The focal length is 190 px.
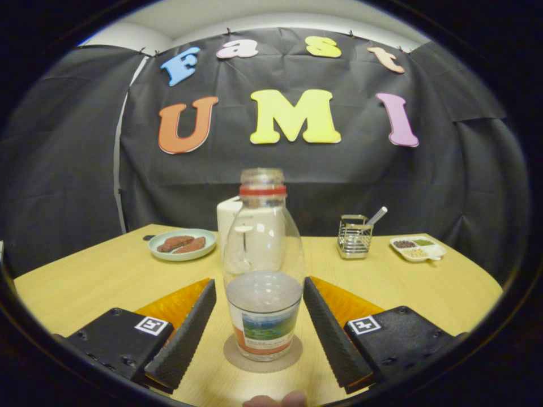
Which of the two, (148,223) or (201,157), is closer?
(201,157)

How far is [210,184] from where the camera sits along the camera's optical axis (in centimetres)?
71.8

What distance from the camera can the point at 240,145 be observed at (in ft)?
2.266

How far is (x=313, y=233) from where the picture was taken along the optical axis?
0.674 meters

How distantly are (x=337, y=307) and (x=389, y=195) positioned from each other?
675mm

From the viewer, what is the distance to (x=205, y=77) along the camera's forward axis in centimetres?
70.7

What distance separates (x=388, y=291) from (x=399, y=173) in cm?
54.6

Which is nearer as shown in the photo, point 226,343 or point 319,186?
point 226,343

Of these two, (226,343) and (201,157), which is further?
(201,157)

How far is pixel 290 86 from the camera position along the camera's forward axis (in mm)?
648

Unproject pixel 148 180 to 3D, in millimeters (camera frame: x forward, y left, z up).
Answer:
(780, 612, 137)

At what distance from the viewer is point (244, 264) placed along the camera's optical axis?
0.368ft

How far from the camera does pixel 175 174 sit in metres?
0.749

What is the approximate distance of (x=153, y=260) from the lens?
39.1 cm

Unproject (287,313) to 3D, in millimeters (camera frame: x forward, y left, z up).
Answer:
(112, -13, -90)

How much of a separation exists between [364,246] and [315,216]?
27.6cm

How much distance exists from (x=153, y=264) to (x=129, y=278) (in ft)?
0.288

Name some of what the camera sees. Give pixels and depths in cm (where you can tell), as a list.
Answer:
- clear bottle (263, 265)
- white divided dish (417, 248)
- metal wire holder (354, 236)
- wooden table (89, 282)
- round brown coaster (236, 357)
- pale plate (182, 244): 48.4 cm
